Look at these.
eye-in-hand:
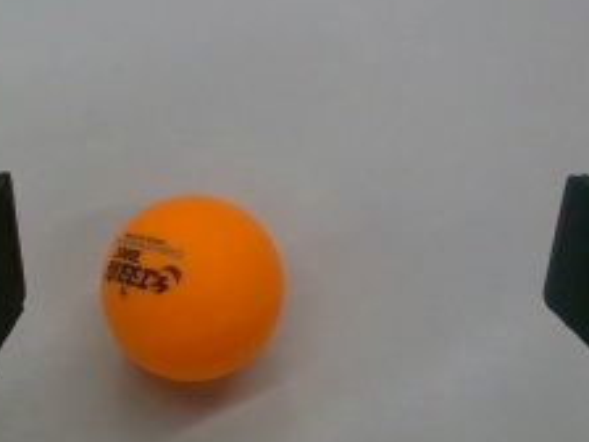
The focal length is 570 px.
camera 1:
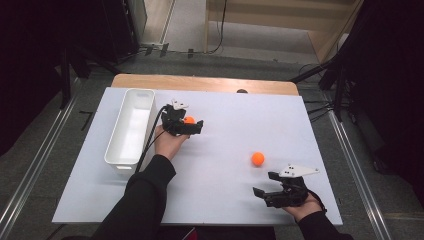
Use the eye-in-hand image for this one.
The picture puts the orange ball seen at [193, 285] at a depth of 10.9 cm.
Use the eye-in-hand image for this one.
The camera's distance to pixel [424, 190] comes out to 18.0 cm.
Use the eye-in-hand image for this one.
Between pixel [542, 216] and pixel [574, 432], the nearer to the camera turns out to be pixel [574, 432].
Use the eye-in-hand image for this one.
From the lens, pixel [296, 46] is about 20.1 cm away.
